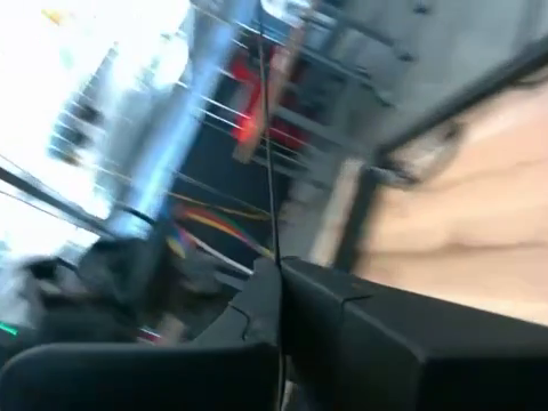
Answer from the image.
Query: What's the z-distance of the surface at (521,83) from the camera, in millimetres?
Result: The camera is 397 mm from the surface at (521,83).
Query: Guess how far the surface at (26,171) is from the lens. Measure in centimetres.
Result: Maybe 244.2 cm.
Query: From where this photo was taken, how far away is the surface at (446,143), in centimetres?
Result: I'd estimate 48.0 cm.
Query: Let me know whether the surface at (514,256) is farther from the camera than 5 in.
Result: Yes.
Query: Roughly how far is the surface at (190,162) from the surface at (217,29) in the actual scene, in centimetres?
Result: Approximately 170.0 cm.
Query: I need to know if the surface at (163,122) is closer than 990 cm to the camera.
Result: Yes.
